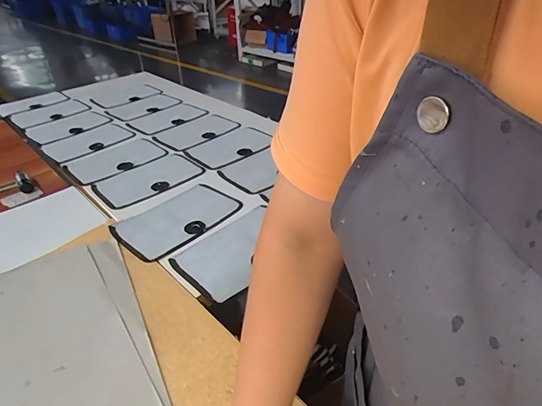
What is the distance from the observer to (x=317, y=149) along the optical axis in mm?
246

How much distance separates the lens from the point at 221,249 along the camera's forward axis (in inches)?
25.09

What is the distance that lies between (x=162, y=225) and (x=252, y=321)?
41.2 cm

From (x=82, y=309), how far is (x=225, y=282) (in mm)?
206

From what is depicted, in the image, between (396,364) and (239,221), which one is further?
(239,221)

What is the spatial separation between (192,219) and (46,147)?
0.544 metres

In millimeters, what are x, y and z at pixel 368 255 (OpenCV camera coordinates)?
(48, 26, 185)

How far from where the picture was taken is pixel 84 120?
1119mm

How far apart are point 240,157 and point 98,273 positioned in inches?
16.66

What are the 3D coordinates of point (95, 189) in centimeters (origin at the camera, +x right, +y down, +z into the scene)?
(-37.9, -2.9, 81.0)

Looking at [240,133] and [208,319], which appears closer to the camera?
[208,319]

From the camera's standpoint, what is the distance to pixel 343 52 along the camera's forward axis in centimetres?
20.3

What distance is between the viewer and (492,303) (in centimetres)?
13.1

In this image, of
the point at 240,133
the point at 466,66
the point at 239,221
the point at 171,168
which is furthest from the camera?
the point at 240,133

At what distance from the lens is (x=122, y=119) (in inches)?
43.48

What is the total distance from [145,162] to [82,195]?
0.507ft

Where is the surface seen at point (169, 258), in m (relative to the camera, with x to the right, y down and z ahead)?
(-0.167, 0.092, 0.618)

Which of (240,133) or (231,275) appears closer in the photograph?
(231,275)

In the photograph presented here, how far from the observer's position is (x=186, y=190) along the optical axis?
793 millimetres

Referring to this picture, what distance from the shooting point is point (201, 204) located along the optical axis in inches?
28.90

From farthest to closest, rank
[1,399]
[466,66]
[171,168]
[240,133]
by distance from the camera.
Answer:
1. [240,133]
2. [171,168]
3. [1,399]
4. [466,66]

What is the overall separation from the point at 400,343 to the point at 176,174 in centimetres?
72.6

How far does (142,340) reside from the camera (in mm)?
495
